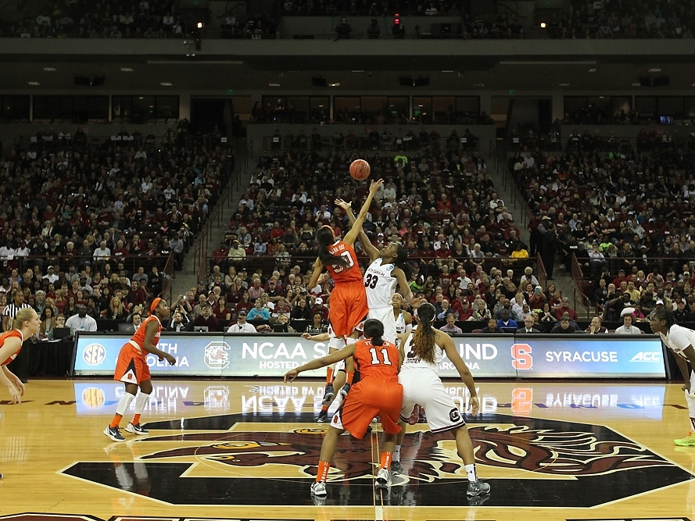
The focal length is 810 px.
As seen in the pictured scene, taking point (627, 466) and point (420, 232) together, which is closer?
point (627, 466)

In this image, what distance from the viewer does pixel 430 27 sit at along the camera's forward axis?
100ft

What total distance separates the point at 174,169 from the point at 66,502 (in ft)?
77.2

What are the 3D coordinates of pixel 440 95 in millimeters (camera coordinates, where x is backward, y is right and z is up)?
(-35867, 4113, 7291)

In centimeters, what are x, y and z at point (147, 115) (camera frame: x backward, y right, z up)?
(-3605, -883, 638)

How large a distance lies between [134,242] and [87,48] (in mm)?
9942

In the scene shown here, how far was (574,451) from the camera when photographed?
938cm

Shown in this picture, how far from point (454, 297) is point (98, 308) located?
859cm

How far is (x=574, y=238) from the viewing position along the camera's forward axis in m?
24.2

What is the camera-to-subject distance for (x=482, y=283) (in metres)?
20.4

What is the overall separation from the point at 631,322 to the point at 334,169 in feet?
44.9

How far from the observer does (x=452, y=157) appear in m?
29.7

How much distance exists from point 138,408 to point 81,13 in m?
24.3

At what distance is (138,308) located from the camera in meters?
17.4

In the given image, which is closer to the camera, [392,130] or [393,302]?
[393,302]

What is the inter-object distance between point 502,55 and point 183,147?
1258 cm

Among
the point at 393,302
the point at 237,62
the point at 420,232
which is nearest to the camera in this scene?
the point at 393,302

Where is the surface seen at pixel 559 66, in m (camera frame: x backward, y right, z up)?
(-30.90, 8.09, 7.43)

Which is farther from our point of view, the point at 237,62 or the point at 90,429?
the point at 237,62

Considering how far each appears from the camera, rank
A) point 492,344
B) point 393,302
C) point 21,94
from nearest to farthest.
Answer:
point 393,302 < point 492,344 < point 21,94

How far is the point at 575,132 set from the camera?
3196 cm

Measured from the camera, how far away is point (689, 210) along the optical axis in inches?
1043

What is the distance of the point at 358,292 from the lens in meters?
9.52
